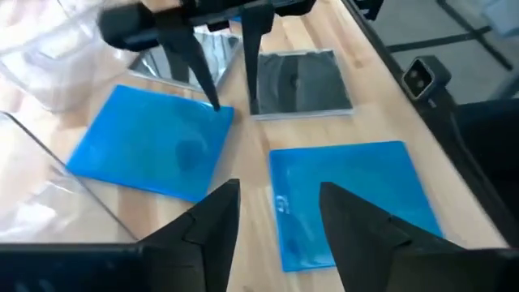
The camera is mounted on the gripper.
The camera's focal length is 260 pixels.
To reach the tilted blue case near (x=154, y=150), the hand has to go left.
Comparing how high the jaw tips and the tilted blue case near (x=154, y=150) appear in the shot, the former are lower.
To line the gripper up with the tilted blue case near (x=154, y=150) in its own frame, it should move 14.4 cm left and 5.7 cm down.
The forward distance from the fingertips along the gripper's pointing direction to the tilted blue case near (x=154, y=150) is 20.8 cm.
